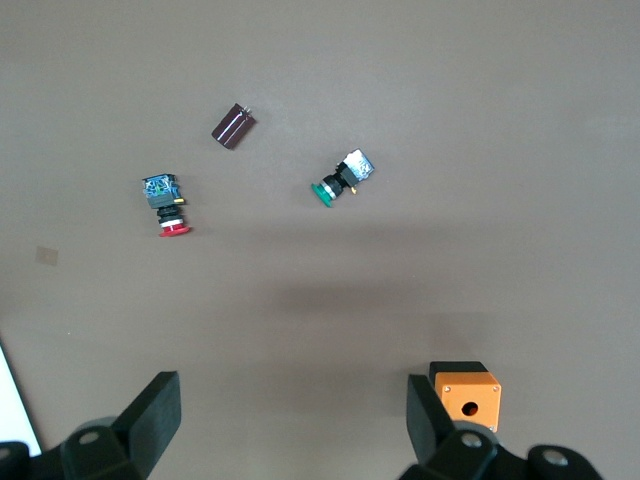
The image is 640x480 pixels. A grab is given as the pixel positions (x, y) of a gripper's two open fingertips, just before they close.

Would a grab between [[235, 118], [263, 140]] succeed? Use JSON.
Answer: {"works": false, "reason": "finger_hits_object"}

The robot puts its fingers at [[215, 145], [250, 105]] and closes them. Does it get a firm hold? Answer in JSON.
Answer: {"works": true}

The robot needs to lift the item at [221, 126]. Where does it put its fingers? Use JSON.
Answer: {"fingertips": [[219, 113], [250, 141]]}

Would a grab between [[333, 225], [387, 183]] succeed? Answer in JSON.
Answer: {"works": false, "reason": "misses"}

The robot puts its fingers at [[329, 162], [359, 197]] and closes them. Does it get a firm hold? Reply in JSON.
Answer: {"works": true}

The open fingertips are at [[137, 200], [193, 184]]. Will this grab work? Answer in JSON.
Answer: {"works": true}

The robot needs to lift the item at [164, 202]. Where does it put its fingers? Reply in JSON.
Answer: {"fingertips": [[152, 223], [191, 188]]}

